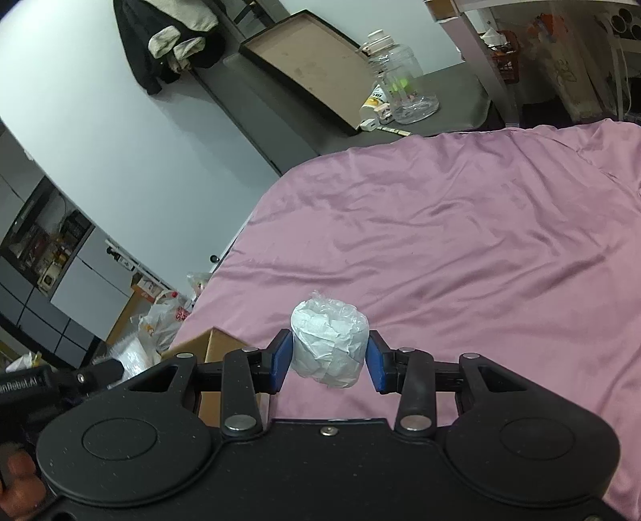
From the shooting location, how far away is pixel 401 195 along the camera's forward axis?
0.424 m

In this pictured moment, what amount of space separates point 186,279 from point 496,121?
4.938 ft

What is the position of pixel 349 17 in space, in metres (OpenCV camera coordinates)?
(0.070, -0.815, 0.733)

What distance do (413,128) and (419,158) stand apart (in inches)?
7.79

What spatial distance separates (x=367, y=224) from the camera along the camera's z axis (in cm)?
43.0

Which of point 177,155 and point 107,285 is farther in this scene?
point 107,285

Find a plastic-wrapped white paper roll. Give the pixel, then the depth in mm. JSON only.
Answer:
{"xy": [329, 345], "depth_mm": 124}

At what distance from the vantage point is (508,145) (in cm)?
33.3

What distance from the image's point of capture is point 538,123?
59.0 cm

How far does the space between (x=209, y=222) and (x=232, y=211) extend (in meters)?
0.156

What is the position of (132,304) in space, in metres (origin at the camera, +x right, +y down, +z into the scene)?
(-1.717, 0.352, 2.195)

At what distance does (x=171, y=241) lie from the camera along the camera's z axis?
4.533ft

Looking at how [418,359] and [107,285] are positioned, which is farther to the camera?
[107,285]

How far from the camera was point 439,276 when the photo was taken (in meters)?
0.303

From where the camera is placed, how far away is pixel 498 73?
42.8 cm

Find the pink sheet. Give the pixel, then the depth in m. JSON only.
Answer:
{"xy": [461, 249], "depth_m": 0.309}

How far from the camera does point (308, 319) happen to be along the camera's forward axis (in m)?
0.131

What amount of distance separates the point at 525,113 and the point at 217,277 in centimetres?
92.2

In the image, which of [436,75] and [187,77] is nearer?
[436,75]
